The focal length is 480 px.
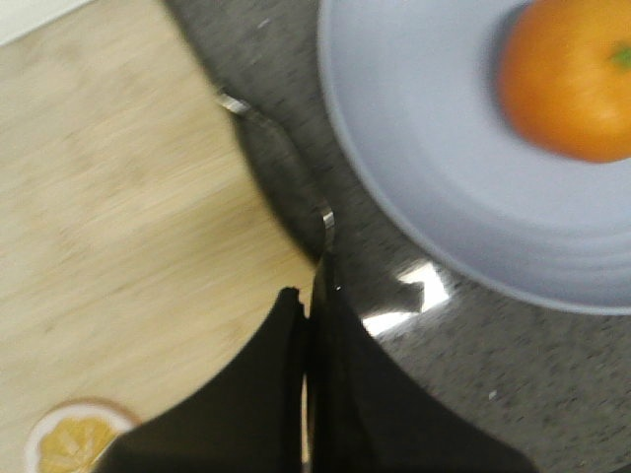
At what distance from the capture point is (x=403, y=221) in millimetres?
217

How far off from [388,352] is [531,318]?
70mm

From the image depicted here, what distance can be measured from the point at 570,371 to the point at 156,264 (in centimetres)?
20.0

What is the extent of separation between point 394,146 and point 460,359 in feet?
0.35

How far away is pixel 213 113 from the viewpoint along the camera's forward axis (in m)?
0.22

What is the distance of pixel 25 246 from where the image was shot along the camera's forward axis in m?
0.23

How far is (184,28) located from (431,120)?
129mm

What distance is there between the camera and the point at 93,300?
0.22m

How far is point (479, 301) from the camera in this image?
233 mm

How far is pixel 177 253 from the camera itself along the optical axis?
223 millimetres

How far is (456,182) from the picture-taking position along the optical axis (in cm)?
23.1

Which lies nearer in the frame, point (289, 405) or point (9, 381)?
point (289, 405)

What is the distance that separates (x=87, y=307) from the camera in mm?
223

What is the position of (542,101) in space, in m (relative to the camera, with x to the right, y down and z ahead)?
(0.087, -0.043, 0.187)

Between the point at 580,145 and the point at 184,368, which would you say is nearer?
the point at 580,145

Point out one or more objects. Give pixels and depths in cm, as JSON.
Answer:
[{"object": "plate", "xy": [434, 188], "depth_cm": 22.7}, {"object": "orange", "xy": [572, 83], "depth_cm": 17.9}]

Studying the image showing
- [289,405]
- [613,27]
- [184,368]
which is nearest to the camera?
[289,405]

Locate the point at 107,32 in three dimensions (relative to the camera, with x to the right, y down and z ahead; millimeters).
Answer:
(-97, -85, 226)
